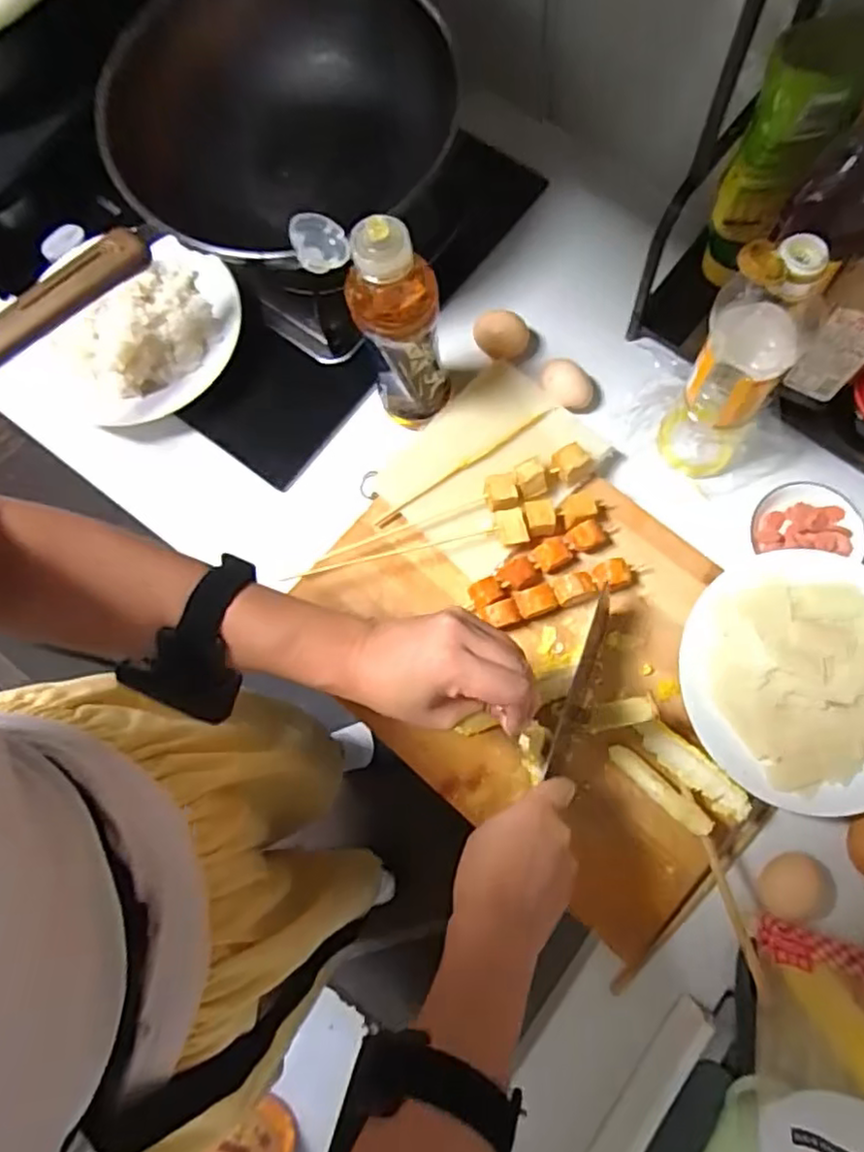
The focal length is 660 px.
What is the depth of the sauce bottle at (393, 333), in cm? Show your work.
Opposite edges: (365, 217), (437, 413)
Physical size ≈ 17.1 cm
Size in the image = √((437 - 365)² + (413 - 217)²) = 209 px
Distance from the camera = focal length × physical size / size in the image = 660 × 17.1 / 209 = 54.0 cm
